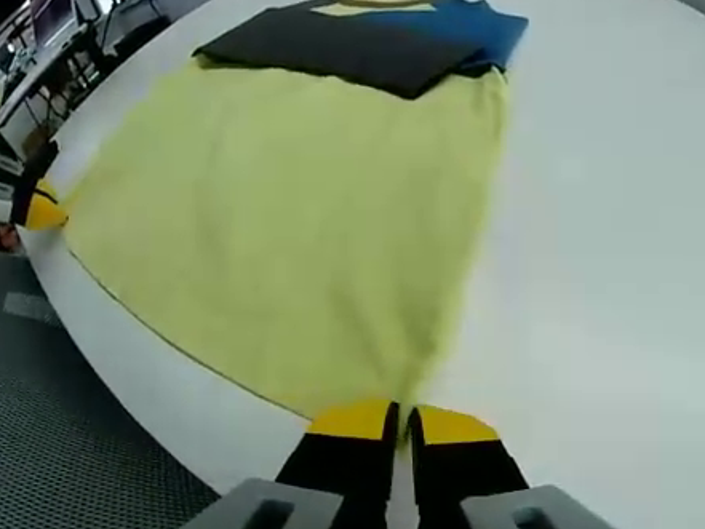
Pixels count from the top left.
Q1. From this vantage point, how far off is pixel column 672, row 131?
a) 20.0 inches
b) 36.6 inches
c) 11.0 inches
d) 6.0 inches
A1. d) 6.0 inches

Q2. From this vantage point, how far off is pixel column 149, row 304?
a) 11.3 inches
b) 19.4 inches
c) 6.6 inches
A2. c) 6.6 inches

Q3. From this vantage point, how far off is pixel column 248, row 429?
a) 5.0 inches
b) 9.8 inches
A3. a) 5.0 inches

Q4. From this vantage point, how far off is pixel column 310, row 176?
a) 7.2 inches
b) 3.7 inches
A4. a) 7.2 inches

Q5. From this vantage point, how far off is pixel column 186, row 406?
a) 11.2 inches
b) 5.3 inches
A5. b) 5.3 inches

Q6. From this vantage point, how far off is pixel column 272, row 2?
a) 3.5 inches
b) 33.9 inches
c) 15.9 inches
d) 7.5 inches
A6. c) 15.9 inches

